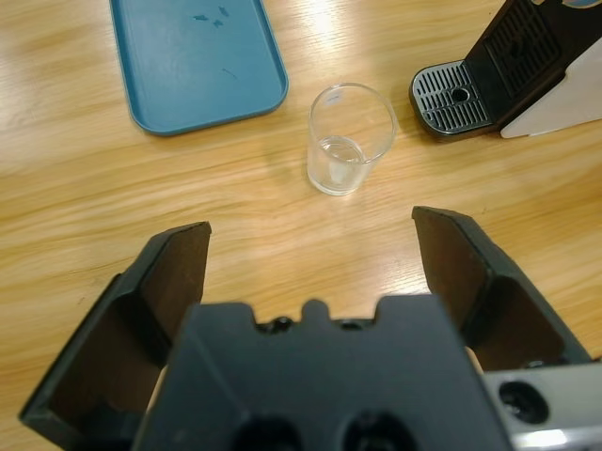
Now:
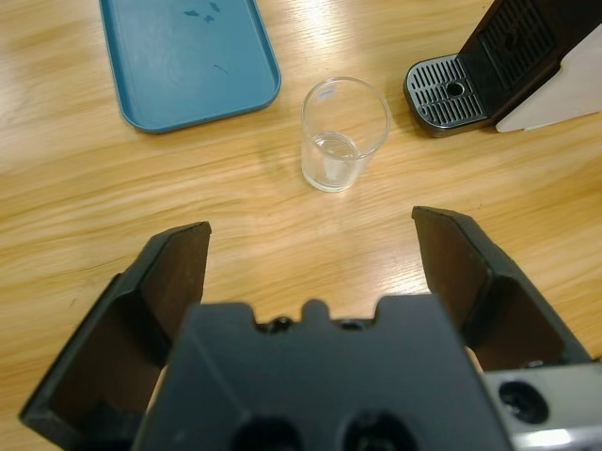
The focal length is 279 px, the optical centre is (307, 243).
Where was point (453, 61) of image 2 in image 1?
[459, 67]
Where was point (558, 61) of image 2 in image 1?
[563, 69]
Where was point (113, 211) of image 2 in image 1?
[121, 212]
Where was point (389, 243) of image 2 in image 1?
[393, 247]
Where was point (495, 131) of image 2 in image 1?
[499, 136]
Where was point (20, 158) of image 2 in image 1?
[30, 158]
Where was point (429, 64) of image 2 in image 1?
[435, 70]
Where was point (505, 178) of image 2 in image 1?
[509, 183]
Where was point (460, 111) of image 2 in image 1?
[465, 117]
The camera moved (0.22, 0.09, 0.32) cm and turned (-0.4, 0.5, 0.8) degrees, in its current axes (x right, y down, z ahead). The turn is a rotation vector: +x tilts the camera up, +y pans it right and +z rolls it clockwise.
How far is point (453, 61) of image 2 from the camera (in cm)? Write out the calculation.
Same point in image 1: (459, 67)
Lens distortion: small
Without the rotation = (459, 67) rotated by (0.4, -0.5, -0.8) degrees = (454, 63)
Disparity in y = 63 - 61 = 2 px, too small to triangulate
Estimated depth ≈ 30.4 cm
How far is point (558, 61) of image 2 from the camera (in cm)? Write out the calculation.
Same point in image 1: (563, 69)
Lens distortion: too large to triangulate
Estimated depth ≈ 21.5 cm
